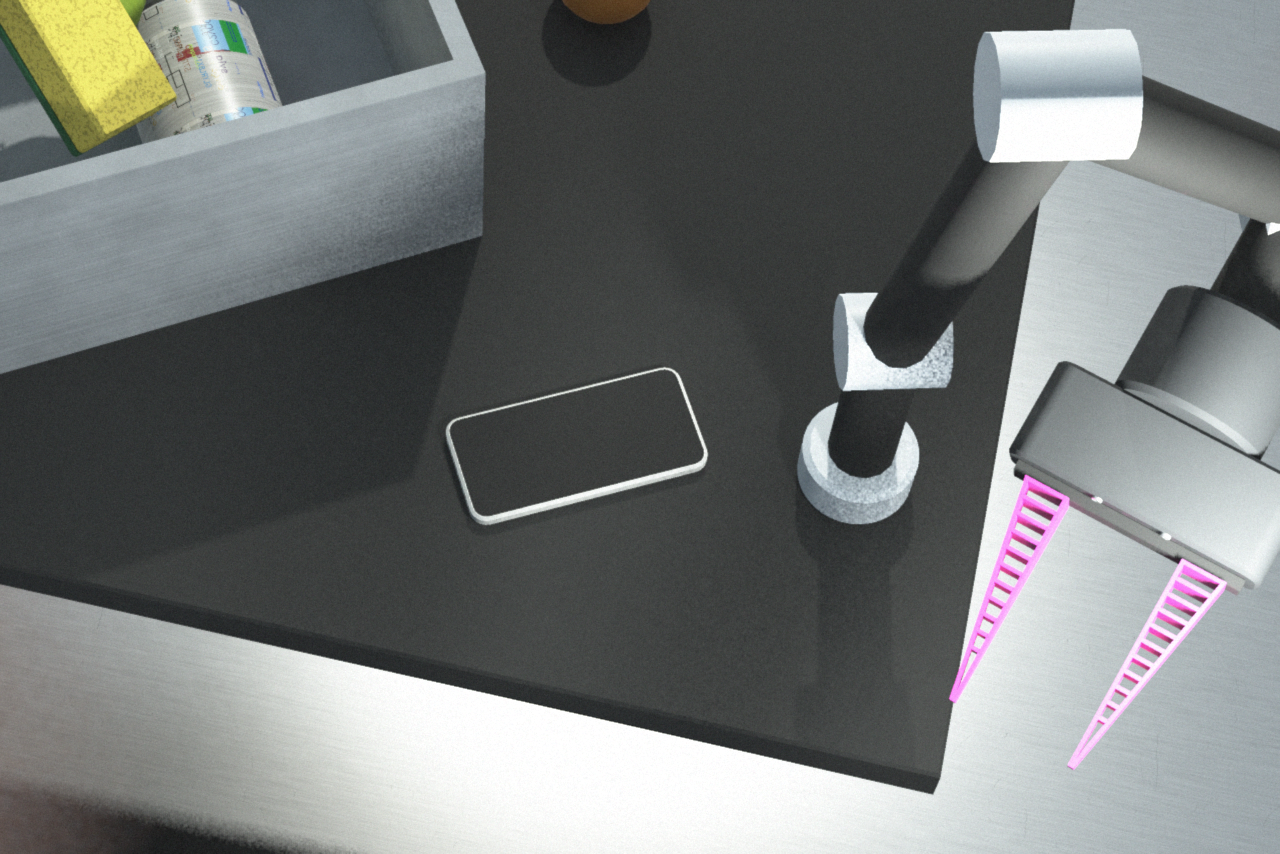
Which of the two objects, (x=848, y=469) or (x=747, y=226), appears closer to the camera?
(x=848, y=469)

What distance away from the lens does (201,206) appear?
59.96 inches

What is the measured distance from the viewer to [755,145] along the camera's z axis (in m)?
1.706

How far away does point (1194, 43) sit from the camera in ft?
8.813

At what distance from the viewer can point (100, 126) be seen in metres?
1.511

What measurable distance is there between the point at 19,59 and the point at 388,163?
21.4 cm

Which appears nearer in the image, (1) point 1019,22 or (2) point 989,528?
(1) point 1019,22

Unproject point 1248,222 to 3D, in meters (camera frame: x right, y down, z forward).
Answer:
(0.277, -0.093, 1.231)

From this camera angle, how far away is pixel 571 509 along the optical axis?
157.7 centimetres

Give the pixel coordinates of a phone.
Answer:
(575, 445)

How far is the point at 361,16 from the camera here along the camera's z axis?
1.731 m

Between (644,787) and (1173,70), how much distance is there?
92.4cm

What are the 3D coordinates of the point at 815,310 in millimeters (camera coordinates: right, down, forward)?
(107, -71, 1651)

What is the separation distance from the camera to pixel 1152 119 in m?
1.096

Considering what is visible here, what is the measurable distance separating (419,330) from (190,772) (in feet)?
2.501

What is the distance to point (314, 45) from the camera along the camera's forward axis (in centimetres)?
171.8

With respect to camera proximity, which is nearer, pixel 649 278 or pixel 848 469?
pixel 848 469

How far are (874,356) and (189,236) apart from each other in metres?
0.404
